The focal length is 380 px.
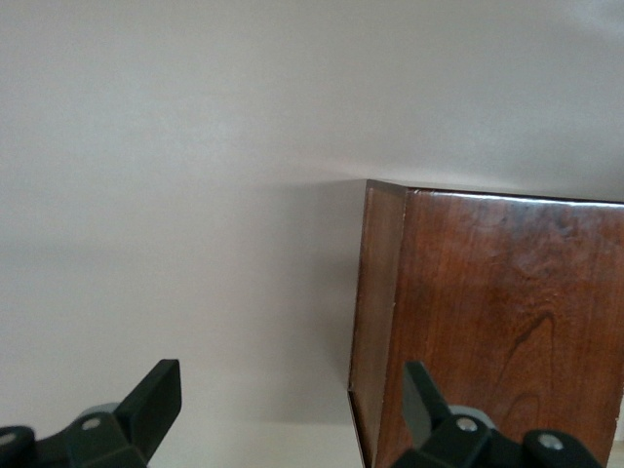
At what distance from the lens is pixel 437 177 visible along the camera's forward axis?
1.828 feet

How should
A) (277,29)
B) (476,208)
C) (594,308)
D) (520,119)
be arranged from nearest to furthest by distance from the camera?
(476,208), (594,308), (277,29), (520,119)

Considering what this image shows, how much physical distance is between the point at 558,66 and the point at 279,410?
2.207 ft

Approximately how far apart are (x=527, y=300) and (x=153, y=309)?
1.655 ft

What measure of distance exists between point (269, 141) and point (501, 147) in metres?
0.340

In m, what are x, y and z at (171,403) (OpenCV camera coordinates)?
(-0.055, 0.063, 0.143)

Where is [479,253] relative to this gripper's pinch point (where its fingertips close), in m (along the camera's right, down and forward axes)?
(0.167, -0.048, 0.196)

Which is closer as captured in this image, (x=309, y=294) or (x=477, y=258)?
(x=477, y=258)

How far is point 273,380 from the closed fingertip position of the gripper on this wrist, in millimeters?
477

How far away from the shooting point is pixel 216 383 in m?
0.604

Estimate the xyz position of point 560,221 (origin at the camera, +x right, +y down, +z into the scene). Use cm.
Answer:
(23.4, -1.6, 35.8)

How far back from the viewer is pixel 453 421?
0.353ft

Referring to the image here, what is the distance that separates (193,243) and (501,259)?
411 mm

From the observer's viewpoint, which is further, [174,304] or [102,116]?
[174,304]

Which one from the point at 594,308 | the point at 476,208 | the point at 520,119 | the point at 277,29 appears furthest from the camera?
the point at 520,119

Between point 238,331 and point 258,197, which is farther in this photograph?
point 238,331

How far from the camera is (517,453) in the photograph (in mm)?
99

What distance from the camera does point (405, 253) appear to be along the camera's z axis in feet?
1.177

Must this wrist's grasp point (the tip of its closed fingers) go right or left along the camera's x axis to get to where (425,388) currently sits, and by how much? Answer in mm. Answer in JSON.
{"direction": "right", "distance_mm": 48}

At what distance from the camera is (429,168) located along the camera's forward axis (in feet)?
1.819

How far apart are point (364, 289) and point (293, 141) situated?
0.756 ft

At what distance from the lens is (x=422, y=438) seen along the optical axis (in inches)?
4.82

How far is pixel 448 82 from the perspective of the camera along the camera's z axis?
533mm

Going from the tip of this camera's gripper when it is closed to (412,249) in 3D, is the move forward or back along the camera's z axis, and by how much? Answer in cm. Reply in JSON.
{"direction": "forward", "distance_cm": 19.3}

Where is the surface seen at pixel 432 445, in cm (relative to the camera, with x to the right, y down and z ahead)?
(3.0, 5.2, 9.5)

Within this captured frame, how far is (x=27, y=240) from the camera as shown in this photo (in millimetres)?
549

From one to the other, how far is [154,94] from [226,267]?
0.867 feet
